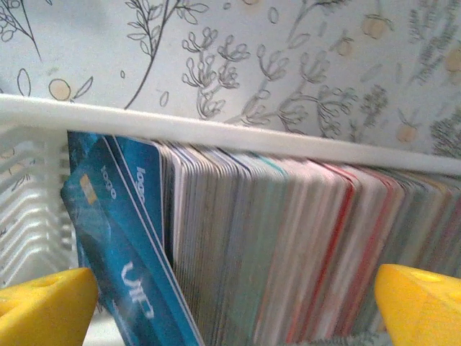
### Is it a move to the right to line the TCP up with the blue VIP card at (141, 295)?
no

### Quick one: in the hand's frame, is the blue VIP card at (141, 295) up or down from the tool line, and how far? Give it in meters.
down: 0.007 meters

